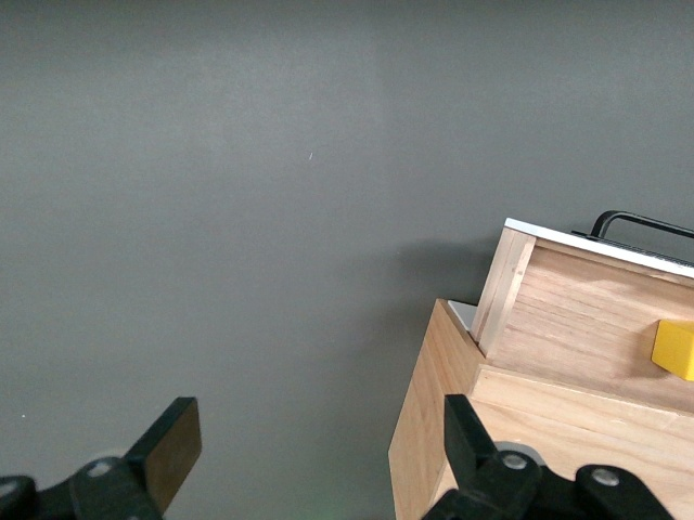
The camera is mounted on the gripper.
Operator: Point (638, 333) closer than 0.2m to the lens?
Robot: Nope
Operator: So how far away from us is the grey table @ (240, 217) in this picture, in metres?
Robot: 0.556m
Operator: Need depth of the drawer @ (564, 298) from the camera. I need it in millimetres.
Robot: 448mm
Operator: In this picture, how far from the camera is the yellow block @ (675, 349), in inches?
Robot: 17.1in
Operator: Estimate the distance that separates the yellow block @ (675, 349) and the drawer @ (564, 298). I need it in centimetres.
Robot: 12.2cm
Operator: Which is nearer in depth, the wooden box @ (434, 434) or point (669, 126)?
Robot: The wooden box @ (434, 434)
